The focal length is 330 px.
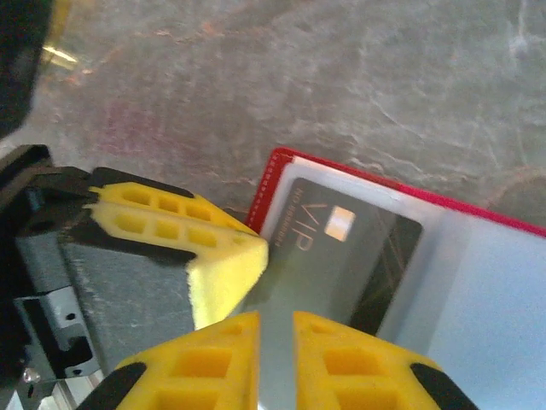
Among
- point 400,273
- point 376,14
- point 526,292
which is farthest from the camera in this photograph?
point 376,14

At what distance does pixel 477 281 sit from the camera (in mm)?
96

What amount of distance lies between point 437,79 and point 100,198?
122 mm

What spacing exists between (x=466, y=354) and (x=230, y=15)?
184 millimetres

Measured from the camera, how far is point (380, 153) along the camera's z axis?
4.85 inches

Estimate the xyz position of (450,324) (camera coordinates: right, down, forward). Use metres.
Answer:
(0.052, 0.037, 0.099)

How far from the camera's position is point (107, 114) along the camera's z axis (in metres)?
0.24

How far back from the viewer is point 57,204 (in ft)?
0.35

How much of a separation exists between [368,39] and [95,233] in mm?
120

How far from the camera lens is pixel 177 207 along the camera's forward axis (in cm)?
12.8

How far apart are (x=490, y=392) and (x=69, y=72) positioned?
1.133 ft

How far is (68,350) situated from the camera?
0.377 feet

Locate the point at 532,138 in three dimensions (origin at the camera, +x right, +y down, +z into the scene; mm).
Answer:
(76, -19, 98)

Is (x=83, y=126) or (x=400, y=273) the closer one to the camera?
(x=400, y=273)

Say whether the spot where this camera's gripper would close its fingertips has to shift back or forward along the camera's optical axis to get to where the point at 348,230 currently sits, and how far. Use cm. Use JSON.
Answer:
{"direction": "forward", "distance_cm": 2.9}

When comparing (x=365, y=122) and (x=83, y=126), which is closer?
(x=365, y=122)

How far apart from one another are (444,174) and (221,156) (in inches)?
4.07

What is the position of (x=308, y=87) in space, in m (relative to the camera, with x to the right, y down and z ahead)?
(0.014, -0.050, 0.144)

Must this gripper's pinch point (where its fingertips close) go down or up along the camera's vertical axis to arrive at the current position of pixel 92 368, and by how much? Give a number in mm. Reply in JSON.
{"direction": "down", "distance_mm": 23}

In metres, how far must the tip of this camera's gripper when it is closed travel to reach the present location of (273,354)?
0.05

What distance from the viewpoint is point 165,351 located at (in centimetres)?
6.9

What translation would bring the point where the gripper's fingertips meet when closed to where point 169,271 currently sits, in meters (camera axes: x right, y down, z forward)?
(-0.032, -0.015, 0.005)

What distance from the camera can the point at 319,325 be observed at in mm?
82

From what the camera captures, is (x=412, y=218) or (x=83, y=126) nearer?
(x=412, y=218)

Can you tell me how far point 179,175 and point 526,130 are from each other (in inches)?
6.14

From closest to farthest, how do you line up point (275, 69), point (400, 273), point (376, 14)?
point (400, 273) < point (376, 14) < point (275, 69)

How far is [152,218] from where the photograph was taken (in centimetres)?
11.2
